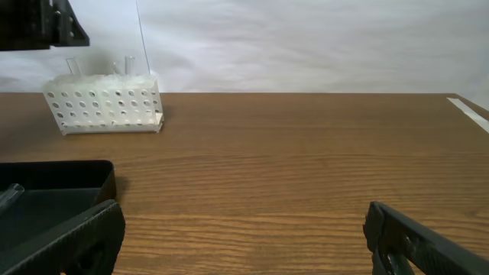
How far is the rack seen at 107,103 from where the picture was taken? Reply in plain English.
The camera is separated from the rack seen at 107,103 by 43.4 cm.
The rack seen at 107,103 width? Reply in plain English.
The rack seen at 107,103 is approximately 10.1 cm in width.
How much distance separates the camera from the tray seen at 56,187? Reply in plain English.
From the viewpoint of this photo, the tray seen at 56,187 is 33.6 cm away.
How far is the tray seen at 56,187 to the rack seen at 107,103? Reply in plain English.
The straight-line distance between the tray seen at 56,187 and the rack seen at 107,103 is 16.2 cm.
